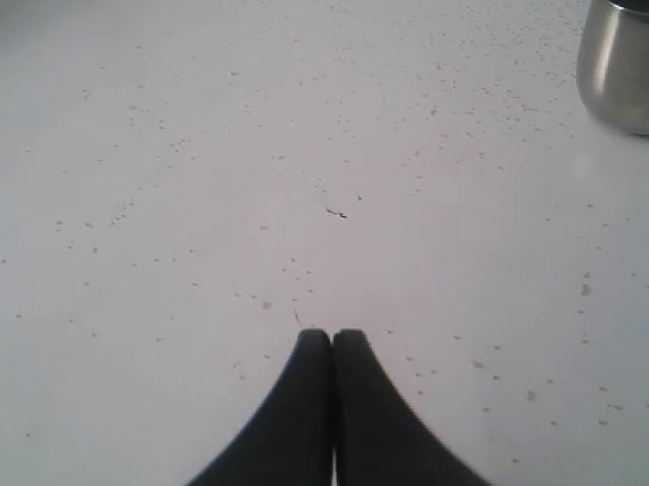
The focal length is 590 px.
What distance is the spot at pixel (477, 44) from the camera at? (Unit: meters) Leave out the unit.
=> 0.416
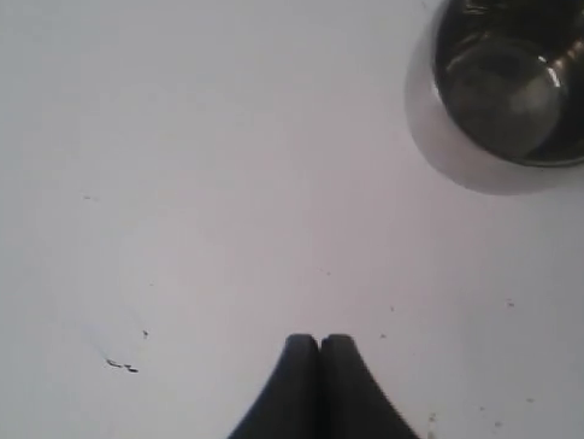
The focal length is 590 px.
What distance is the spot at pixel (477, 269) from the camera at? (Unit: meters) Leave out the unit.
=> 0.238
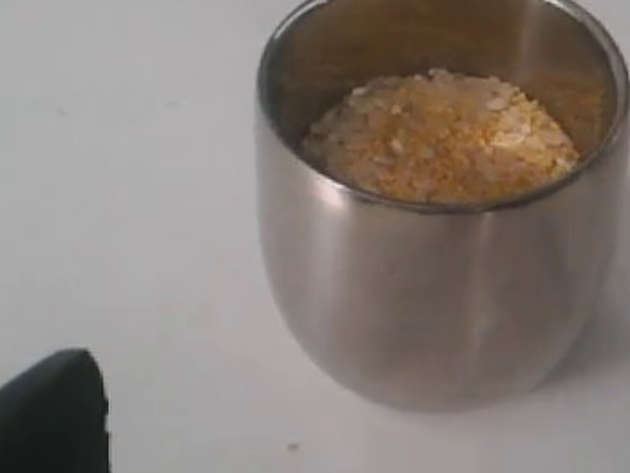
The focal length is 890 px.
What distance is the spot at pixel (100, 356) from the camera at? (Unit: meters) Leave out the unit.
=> 0.217
